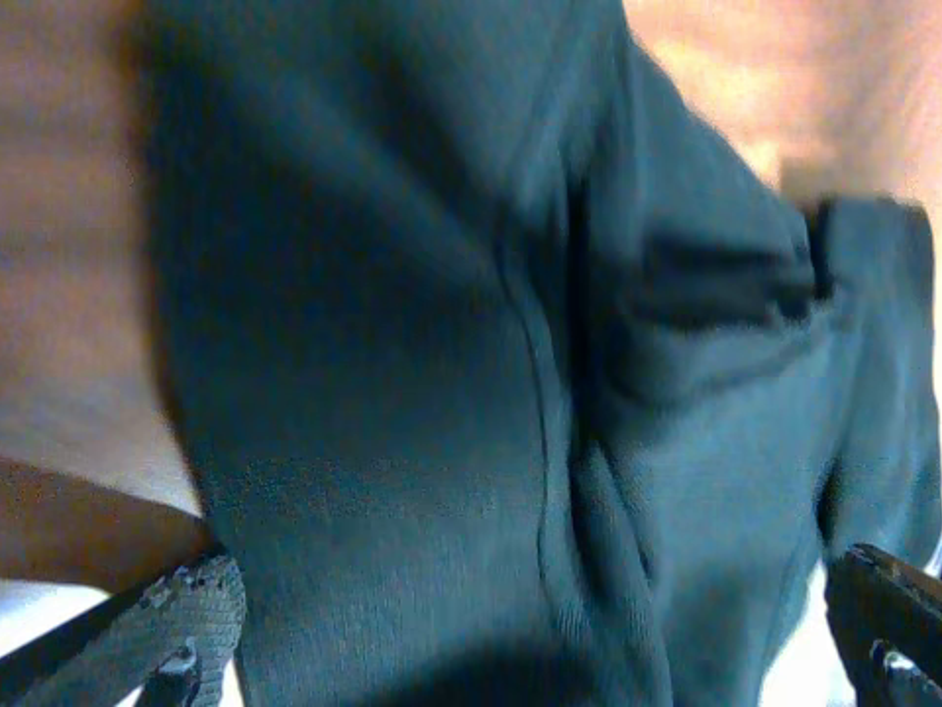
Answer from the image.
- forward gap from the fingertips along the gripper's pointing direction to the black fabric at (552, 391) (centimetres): 5.3
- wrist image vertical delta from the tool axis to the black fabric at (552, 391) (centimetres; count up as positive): 0.3
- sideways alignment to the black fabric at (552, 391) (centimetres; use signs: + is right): 0.5
